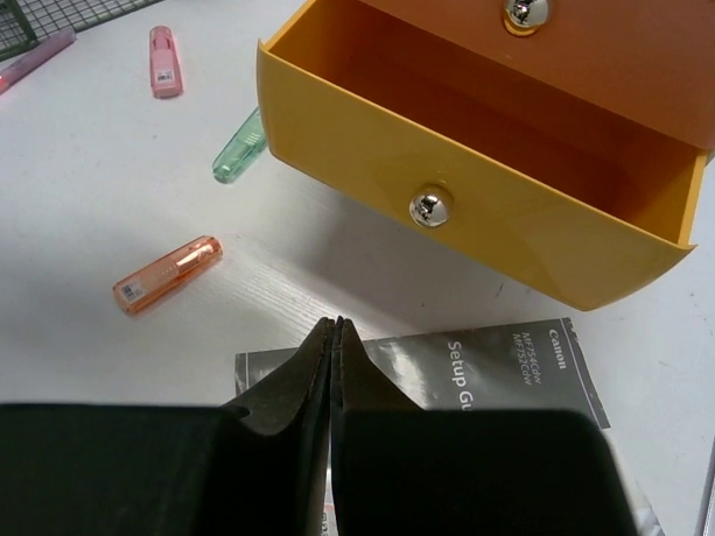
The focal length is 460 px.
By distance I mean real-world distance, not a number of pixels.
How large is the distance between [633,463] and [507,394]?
102 millimetres

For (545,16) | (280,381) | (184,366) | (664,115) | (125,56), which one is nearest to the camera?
(280,381)

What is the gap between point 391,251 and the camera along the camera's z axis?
1.241 ft

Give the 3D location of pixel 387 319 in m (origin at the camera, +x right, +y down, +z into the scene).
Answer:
(0.023, 0.040, 0.354)

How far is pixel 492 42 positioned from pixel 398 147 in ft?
0.219

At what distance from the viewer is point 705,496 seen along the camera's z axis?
318mm

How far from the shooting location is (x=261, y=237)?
375mm

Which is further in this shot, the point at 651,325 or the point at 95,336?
the point at 651,325

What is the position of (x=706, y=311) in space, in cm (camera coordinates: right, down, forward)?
(29.0, 3.7, 37.6)

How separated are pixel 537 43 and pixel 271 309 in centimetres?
24.4

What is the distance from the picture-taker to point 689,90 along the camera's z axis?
0.201 meters

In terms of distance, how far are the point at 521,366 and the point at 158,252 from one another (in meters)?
0.295

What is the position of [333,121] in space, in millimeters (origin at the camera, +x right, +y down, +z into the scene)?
(-12, -74, 233)

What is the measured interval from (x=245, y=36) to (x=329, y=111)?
304mm

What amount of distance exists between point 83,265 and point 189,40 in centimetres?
25.5

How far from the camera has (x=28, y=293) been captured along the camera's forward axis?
34.0 cm

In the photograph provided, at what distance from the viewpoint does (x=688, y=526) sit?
0.307 meters

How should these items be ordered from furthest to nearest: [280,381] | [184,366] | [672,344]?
[672,344] > [184,366] > [280,381]

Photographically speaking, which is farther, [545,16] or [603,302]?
[603,302]

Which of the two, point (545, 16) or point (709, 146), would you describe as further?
point (709, 146)

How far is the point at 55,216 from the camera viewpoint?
1.209ft

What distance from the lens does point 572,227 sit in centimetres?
21.3

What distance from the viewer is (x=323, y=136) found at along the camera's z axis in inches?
9.73
